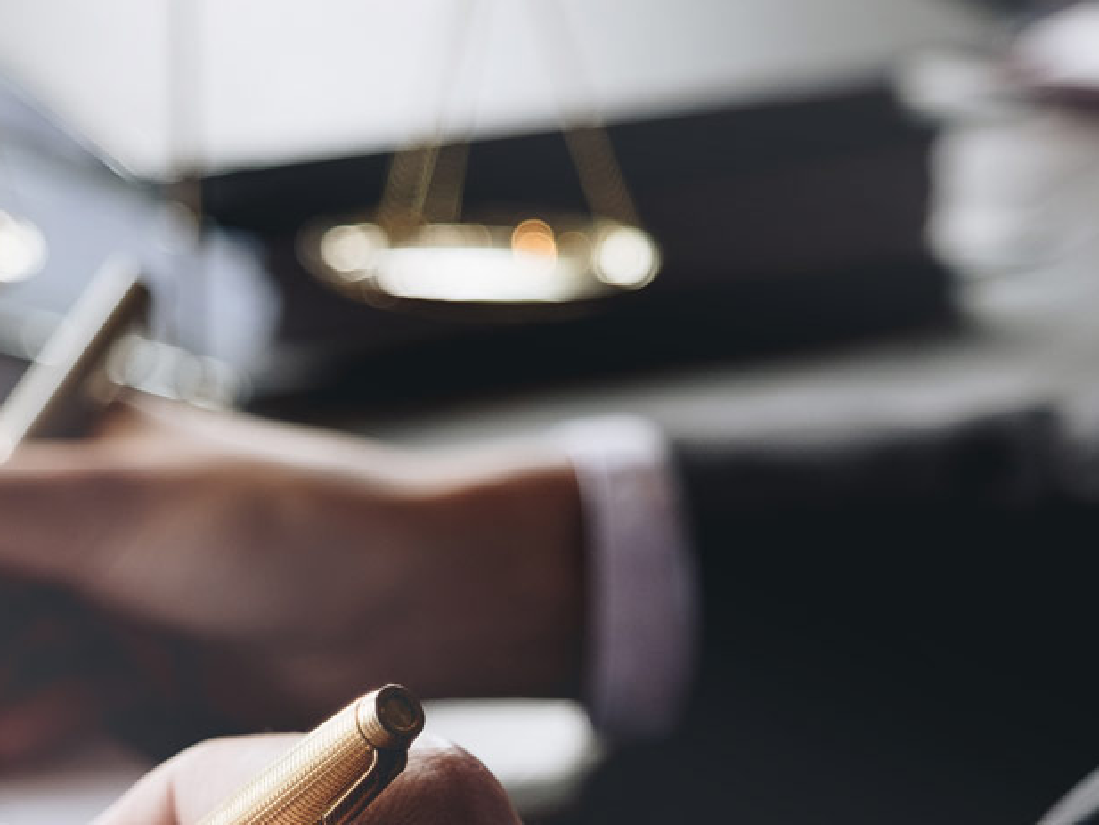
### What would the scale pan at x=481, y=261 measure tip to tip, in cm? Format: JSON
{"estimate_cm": 8.8}

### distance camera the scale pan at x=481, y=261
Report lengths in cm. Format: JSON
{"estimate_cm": 86.1}

